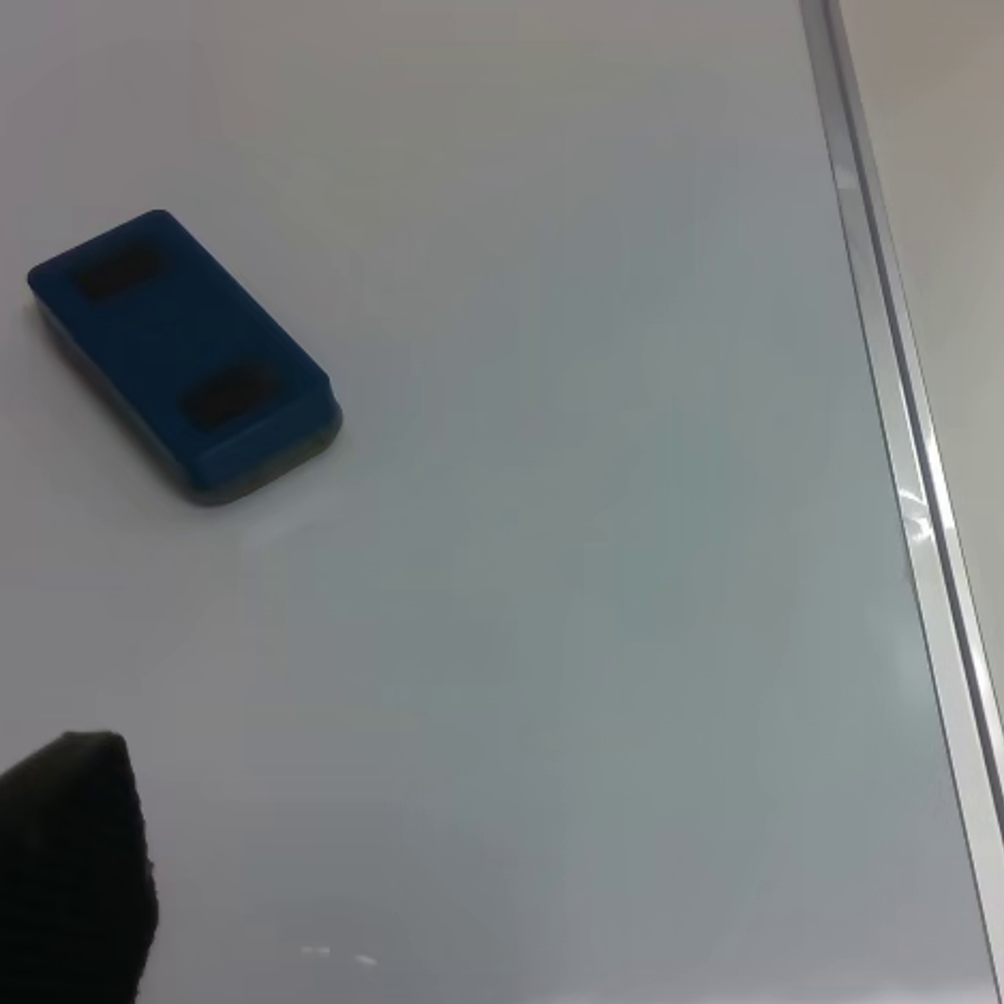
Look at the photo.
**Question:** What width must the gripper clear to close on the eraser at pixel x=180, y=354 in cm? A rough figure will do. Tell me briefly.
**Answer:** 6 cm

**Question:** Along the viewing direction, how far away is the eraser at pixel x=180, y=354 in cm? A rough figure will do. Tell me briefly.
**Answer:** About 43 cm.

